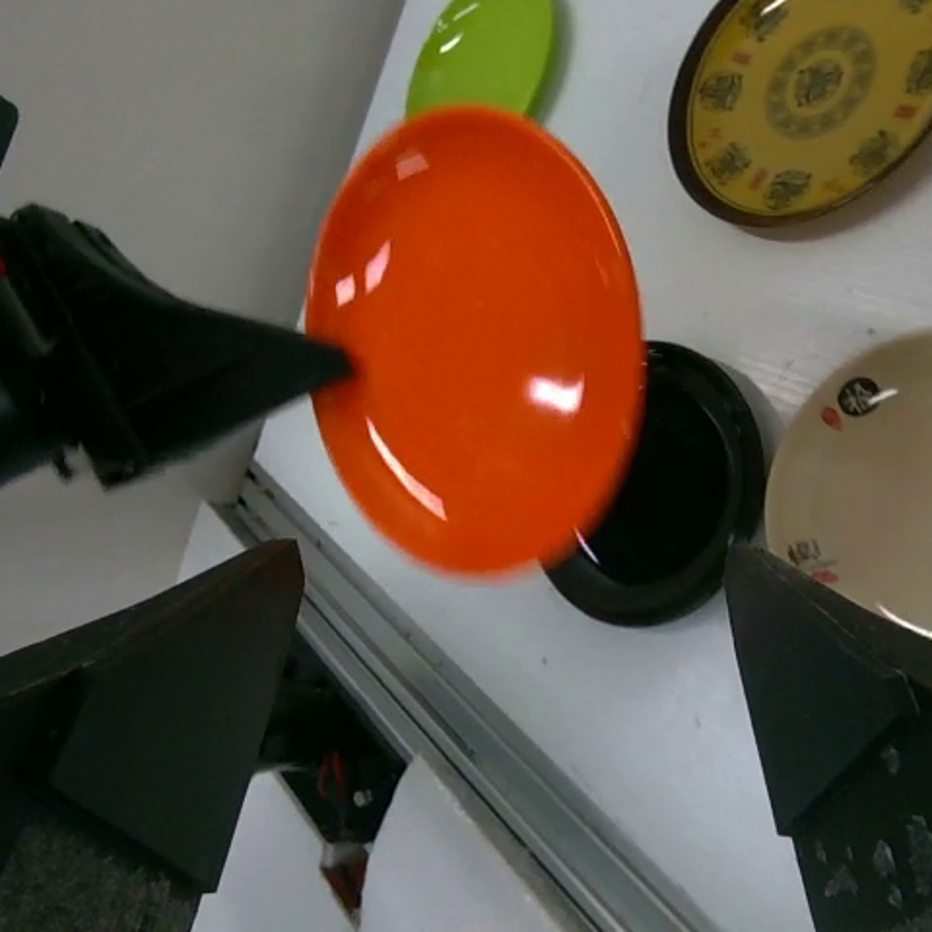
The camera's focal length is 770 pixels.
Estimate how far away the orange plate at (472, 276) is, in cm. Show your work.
Real size ≈ 14.1 cm
Opposite edges: (456, 107), (494, 569)
Apparent size = sqrt((494 - 456)^2 + (569 - 107)^2) = 464 px
Distance from the camera = focal length * real size / apparent size = 770 * 14.1 / 464 = 23.4 cm
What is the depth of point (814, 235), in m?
0.363
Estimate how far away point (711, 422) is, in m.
0.377
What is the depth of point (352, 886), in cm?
54.6
